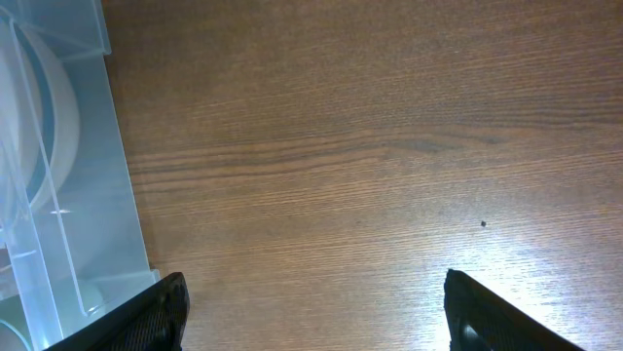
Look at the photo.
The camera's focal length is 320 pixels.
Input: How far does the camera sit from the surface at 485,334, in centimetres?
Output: It's about 7.4 cm away.
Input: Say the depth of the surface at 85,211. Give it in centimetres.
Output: 29.9 cm from the camera.
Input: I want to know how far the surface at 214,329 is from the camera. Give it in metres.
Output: I'd estimate 0.306 m.
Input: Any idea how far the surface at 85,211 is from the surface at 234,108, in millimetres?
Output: About 175 mm apart.
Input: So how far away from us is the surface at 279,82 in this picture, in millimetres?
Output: About 277 mm.
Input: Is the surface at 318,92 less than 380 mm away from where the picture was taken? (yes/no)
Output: yes
